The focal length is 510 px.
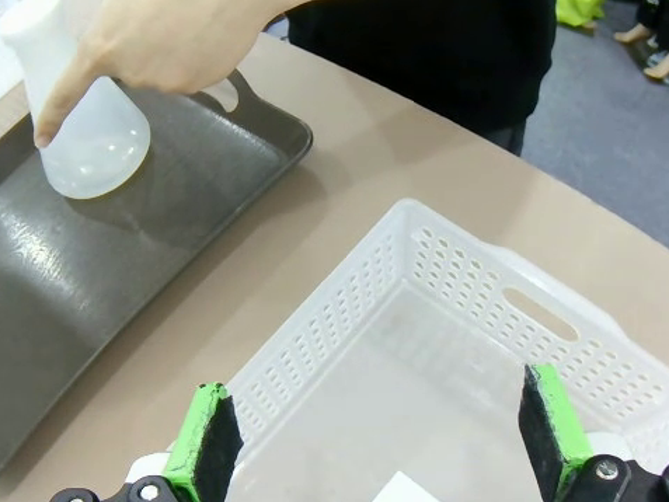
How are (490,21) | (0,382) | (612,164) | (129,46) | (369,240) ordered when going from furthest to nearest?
(612,164), (490,21), (0,382), (369,240), (129,46)

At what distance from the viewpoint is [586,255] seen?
36.2 cm

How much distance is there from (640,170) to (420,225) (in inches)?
58.99

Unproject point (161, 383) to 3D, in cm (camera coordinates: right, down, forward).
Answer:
(-12.1, 9.0, 33.2)

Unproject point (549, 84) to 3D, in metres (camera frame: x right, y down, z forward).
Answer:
(0.763, -0.607, 1.656)

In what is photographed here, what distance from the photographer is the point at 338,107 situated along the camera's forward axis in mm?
457

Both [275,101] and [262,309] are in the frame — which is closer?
[262,309]

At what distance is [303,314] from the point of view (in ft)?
0.899

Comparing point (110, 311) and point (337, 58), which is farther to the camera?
point (337, 58)

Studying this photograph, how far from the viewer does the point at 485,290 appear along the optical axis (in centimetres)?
30.6

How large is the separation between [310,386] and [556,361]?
160 mm

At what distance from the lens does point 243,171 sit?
0.417m

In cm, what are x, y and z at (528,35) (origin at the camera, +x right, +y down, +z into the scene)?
(20.1, -23.1, 48.0)

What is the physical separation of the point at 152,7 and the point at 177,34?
0.066ft

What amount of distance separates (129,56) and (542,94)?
167.7cm

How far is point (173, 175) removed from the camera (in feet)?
1.376

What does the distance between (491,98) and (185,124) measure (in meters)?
0.327

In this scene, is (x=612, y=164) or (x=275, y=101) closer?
(x=275, y=101)

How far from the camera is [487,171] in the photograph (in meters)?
0.409

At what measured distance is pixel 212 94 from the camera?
0.464 metres

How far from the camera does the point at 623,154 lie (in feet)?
4.842

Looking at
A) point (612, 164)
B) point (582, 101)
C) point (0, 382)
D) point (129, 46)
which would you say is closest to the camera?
point (129, 46)

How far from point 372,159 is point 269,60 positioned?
0.174 meters
